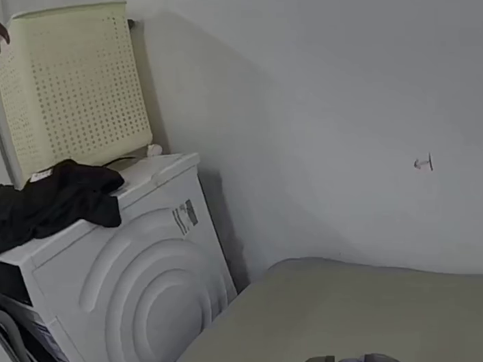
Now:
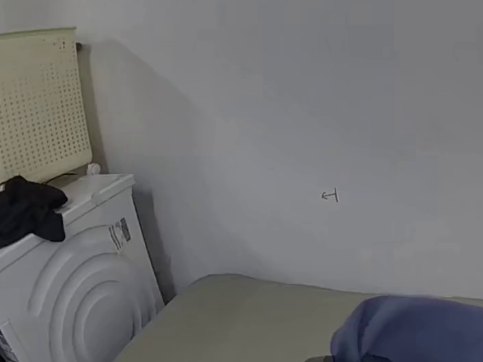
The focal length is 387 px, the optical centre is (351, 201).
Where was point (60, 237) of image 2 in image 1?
[115, 222]
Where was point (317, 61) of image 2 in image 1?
[400, 11]
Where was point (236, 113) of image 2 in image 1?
[310, 76]
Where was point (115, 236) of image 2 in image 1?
[179, 220]
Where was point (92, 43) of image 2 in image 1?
[145, 18]
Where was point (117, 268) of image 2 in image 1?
[183, 255]
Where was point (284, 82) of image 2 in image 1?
[364, 38]
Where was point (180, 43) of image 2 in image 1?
[241, 5]
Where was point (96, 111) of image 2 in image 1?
[154, 90]
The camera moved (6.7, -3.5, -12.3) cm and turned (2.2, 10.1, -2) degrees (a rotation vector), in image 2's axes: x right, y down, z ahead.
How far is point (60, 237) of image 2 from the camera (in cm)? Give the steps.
Match in image 1: (115, 222)
Lens distortion: too large to triangulate
Depth by eye ≈ 75.1 cm
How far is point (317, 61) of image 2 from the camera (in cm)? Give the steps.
Match in image 1: (400, 11)
Lens distortion: too large to triangulate
Depth by eye ≈ 92.1 cm
